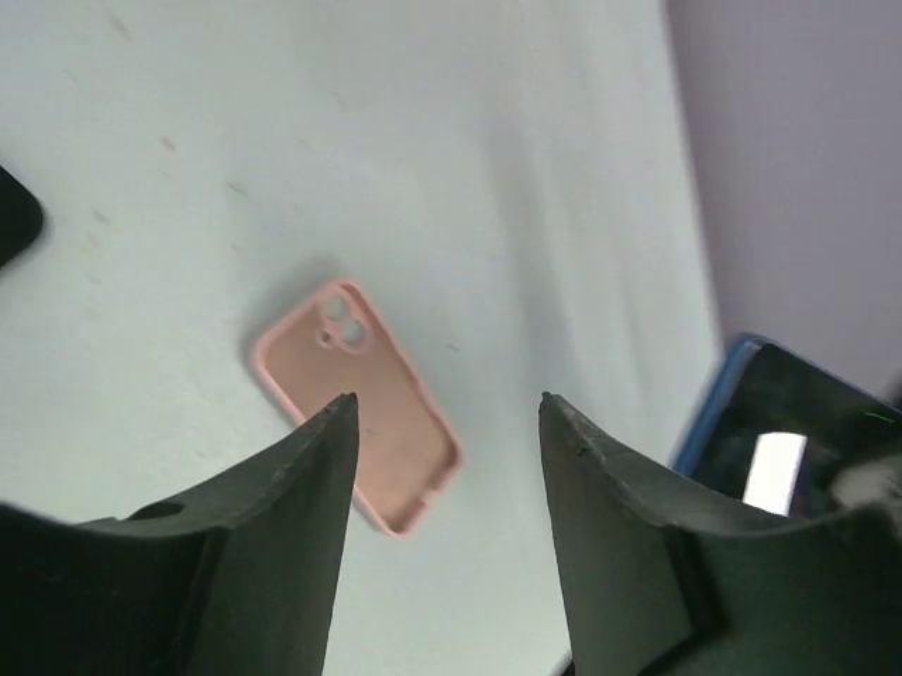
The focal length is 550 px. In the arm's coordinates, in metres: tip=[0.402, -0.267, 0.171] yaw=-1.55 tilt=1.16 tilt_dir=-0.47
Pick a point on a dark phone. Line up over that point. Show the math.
Dark phone: pixel (26, 217)
Where the gripper would land: (200, 392)
Gap right in the image ≈ -0.069 m
Gap up in the image ≈ 0.067 m
Image right, in the arm's axes = (cos(yaw), sin(yaw)) = (cos(-1.55), sin(-1.55)) = (0.021, -1.000)
Image up, in the arm's axes = (-sin(yaw), cos(yaw)) = (1.000, 0.021)
Move = gap right * image right + gap up * image up = -0.069 * (0.021, -1.000) + 0.067 * (1.000, 0.021) = (0.066, 0.070) m
New position = tip + move = (0.402, -0.267) + (0.066, 0.070) = (0.468, -0.197) m
Length of the move = sqrt(0.066^2 + 0.070^2) = 0.096 m
Lined up before the move (within 0.02 m)? 0.096 >= 0.02, so no
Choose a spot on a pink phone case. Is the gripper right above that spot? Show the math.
Pink phone case: pixel (333, 348)
Where the gripper would land: (200, 392)
Gap right in the image ≈ 0.069 m
Gap up in the image ≈ 0.022 m
Image right, in the arm's axes = (cos(yaw), sin(yaw)) = (cos(-1.55), sin(-1.55)) = (0.021, -1.000)
Image up, in the arm's axes = (-sin(yaw), cos(yaw)) = (1.000, 0.021)
Move = gap right * image right + gap up * image up = 0.069 * (0.021, -1.000) + 0.022 * (1.000, 0.021) = (0.023, -0.069) m
New position = tip + move = (0.402, -0.267) + (0.023, -0.069) = (0.425, -0.336) m
Length of the move = sqrt(0.023^2 + (-0.069)^2) = 0.073 m
Lined up (within 0.02 m)? 0.073 >= 0.02, so no
